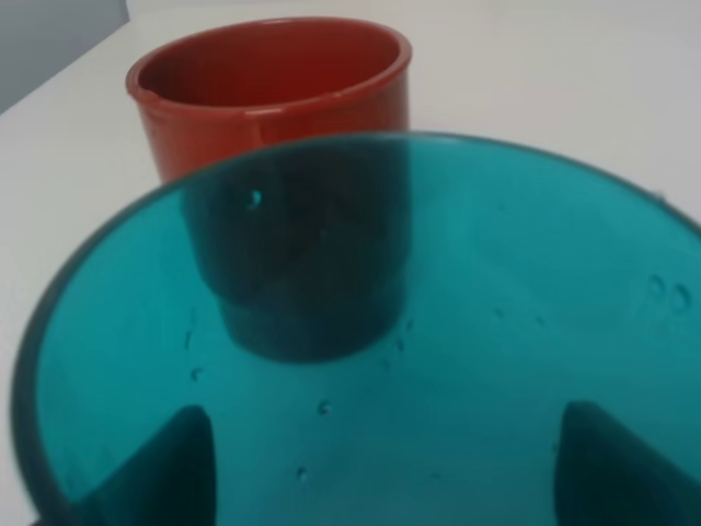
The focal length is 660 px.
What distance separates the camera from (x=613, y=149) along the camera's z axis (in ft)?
1.058

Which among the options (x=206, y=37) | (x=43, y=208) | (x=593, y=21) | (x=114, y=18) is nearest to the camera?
(x=206, y=37)

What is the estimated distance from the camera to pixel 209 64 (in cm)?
22.2

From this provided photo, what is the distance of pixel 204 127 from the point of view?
0.552 ft

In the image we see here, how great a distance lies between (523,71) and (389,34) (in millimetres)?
236

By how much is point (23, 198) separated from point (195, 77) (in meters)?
0.164

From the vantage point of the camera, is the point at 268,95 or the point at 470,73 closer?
the point at 268,95

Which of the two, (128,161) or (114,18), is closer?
(128,161)

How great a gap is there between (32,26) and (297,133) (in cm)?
48.4

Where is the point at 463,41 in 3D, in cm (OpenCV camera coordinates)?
(8.2, -15.6, 47.9)

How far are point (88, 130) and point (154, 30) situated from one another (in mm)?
216

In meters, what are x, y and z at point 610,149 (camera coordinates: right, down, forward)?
(0.126, -0.053, 0.323)

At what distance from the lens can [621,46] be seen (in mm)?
439

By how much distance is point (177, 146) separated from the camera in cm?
17.7

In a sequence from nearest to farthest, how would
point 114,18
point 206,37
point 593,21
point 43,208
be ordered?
1. point 206,37
2. point 43,208
3. point 593,21
4. point 114,18

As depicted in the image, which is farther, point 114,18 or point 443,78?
point 114,18

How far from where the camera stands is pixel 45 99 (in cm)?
45.7

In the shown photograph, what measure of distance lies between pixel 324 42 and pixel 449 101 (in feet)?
0.587

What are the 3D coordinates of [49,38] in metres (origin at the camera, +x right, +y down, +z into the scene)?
(-0.255, -0.188, 0.572)

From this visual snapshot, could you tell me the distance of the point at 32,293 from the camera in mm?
267

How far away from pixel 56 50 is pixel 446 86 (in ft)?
1.189

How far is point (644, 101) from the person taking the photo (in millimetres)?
366

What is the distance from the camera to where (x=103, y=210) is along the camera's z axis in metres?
0.318
